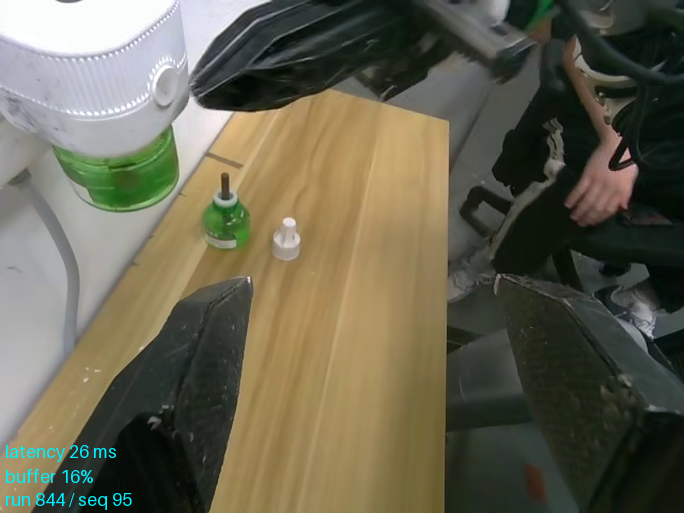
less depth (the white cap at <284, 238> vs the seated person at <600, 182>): the white cap
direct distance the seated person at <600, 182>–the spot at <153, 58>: 34 inches
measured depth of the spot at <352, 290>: 15 inches
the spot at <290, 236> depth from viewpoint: 15 inches
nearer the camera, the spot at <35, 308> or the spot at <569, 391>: the spot at <569, 391>
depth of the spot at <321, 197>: 18 inches
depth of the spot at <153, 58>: 5 inches
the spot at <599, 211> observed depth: 32 inches
